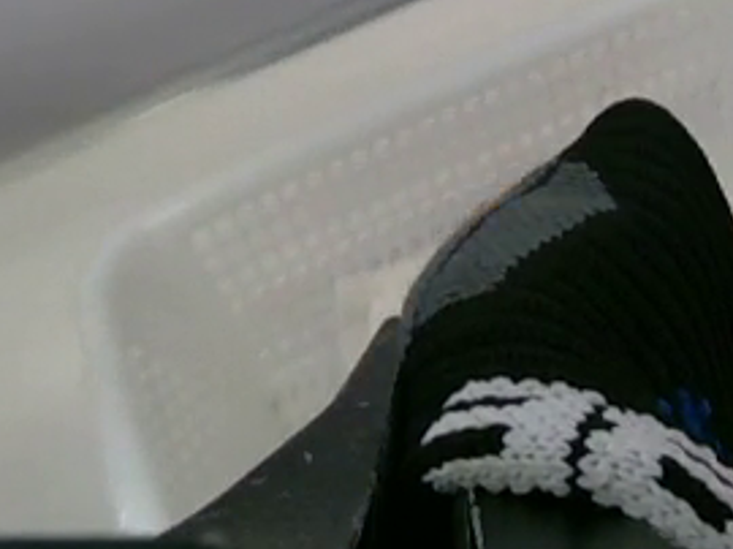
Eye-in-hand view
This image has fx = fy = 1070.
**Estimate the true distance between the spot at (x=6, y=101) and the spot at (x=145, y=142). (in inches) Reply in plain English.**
I get 4.7 inches.

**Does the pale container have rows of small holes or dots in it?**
Yes, rows of small dots or holes can be seen on the pale container.

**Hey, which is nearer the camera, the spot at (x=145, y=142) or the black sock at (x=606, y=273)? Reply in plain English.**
The black sock at (x=606, y=273), it seems.

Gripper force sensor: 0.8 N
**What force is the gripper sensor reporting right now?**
The gripper force sensor is reporting 0.8 N.

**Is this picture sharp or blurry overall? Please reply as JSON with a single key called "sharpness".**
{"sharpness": "blurry"}

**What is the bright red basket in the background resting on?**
The basket in the background is white or very pale, not bright red, and it seems to rest on a pale surface.

